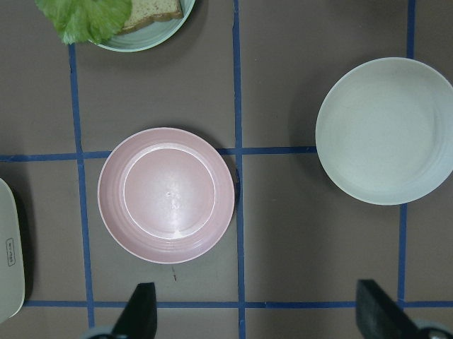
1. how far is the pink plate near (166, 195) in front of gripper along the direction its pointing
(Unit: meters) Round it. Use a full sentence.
The pink plate near (166, 195) lies ahead of the gripper tips, along the gripper axis, by 0.34 m.
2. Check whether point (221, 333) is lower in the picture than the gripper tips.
Yep.
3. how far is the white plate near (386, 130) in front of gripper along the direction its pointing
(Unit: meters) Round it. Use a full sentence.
The white plate near (386, 130) lies ahead of the gripper tips, along the gripper axis, by 0.32 m.
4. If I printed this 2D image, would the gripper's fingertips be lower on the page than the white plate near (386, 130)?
Yep.
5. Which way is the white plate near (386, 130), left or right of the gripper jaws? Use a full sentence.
The white plate near (386, 130) lies to the gripper's right.
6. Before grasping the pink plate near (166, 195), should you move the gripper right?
Nope.
